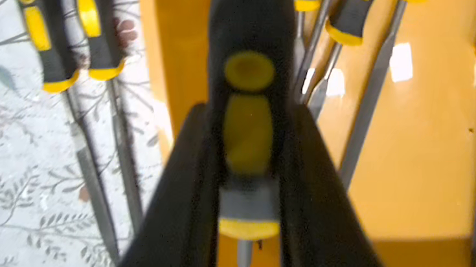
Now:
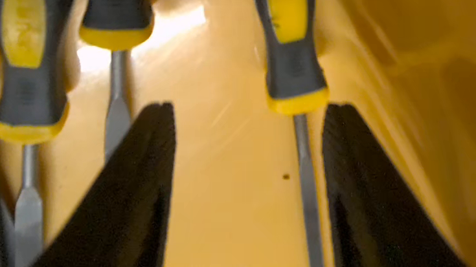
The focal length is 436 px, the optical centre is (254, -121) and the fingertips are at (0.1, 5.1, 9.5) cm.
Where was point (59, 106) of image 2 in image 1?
[362, 29]
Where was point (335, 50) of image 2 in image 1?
out of view
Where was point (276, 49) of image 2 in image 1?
out of view
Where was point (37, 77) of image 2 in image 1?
[362, 6]
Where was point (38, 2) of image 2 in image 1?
out of view
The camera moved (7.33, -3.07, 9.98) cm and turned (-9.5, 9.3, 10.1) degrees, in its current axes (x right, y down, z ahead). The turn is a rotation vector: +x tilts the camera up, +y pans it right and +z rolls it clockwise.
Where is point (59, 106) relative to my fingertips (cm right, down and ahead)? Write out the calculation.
Same point in image 1: (362, 29)
Lens distortion: small
With the camera's turn undone = (362, 29) rotated by (9.5, -9.3, -10.1) degrees = (303, -65)
Disparity in x = 303 − 59 = 244 px
Pixels from centre = 303 − 254 = 49 px
Depth = (focal length × move right − pixels from centre × move ahead) ÷ disparity = (436 × 7.33 − 49 × 9.98) ÷ 244 = (3195.88 − 489.02) ÷ 244 = 2706.86 ÷ 244 = 11.1 cm
Right of the camera ≈ -5.0 cm
Down from the camera ≈ 5.4 cm
Offset = (right, down, depth) − fingertips = (-5.0, 5.4, 11.1) − (0.1, 5.1, 9.5) = (-5.1, 0.3, 1.6) cm
Is that point where the fingertips would close? no
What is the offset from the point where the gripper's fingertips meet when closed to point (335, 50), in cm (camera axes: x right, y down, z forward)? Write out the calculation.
Same point in image 1: out of view, so can't triangulate
Depth ≈ 12.4 cm
Right of the camera ≈ 2.3 cm
Down from the camera ≈ 4.6 cm
Offset = (right, down, depth) − fingertips = (2.3, 4.6, 12.4) − (0.1, 5.1, 9.5) = (2.2, -0.5, 2.9) cm
Is that point where the fingertips would close? no
